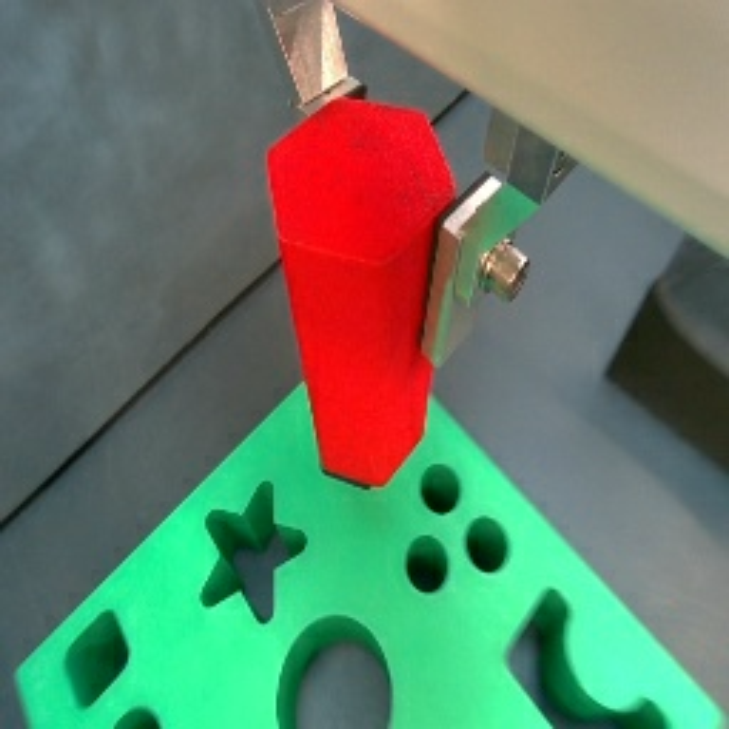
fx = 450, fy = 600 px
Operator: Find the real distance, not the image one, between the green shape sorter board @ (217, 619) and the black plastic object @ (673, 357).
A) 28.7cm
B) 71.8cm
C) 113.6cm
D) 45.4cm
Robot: A)
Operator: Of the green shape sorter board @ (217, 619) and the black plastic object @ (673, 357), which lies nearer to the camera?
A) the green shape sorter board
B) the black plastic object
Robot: A)
